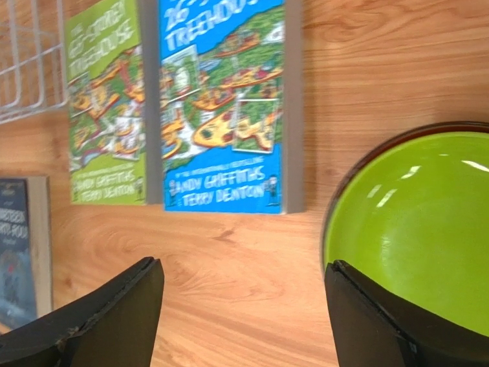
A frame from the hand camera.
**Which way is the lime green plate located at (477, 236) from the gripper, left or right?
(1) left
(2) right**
2

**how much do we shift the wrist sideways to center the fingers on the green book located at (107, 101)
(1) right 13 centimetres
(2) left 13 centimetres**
2

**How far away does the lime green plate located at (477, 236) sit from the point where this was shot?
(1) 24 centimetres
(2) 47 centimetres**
1

